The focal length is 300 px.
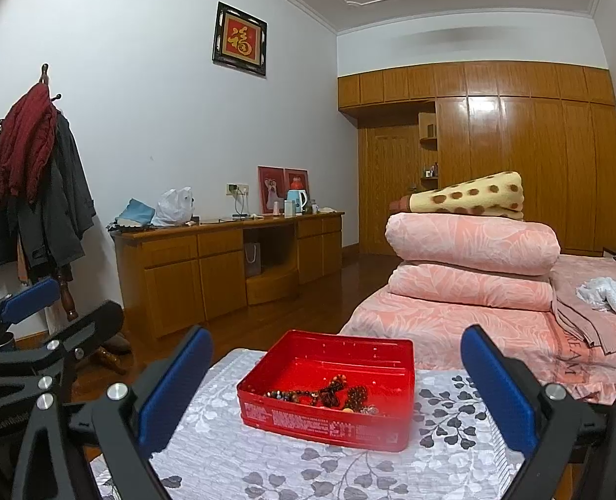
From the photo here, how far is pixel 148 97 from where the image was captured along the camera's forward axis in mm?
1736

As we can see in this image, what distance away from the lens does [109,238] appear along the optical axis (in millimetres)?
1669

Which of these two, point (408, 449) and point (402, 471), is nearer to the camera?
point (402, 471)

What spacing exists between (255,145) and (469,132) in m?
2.298

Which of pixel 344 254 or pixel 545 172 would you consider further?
pixel 344 254

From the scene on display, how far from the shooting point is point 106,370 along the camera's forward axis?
1268 millimetres

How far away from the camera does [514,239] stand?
2.714 feet

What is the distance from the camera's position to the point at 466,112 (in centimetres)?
280.3

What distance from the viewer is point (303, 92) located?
3.128 metres

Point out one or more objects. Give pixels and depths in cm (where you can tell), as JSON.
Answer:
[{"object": "bed", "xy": [451, 326], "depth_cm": 83.9}, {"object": "coat stand", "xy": [67, 298]}]

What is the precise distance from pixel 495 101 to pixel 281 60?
239.5 centimetres

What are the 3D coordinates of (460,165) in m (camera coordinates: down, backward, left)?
(-0.943, -2.964, -1.674)

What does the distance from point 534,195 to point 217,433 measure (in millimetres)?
3418

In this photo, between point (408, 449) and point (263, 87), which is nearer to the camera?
point (408, 449)

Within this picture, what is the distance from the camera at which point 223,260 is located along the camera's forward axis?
193.5cm

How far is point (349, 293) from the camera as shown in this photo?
251.6 centimetres

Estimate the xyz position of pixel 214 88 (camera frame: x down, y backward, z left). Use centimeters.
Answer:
(-133.9, -219.2, 81.3)

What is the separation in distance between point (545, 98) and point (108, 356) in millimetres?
4333
